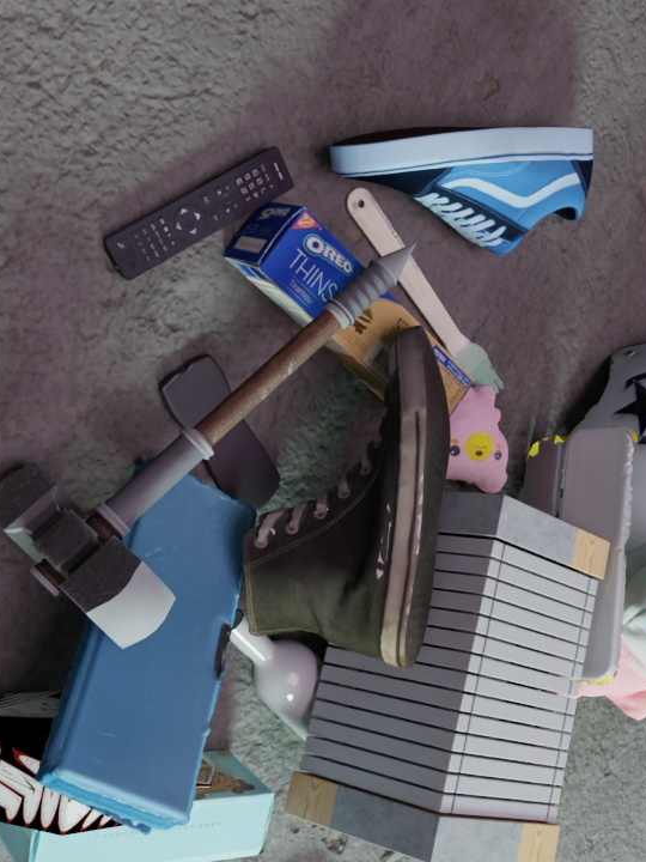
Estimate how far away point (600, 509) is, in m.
0.886
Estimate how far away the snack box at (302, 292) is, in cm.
80.1
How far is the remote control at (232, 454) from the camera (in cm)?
78.0
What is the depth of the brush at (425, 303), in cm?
86.6
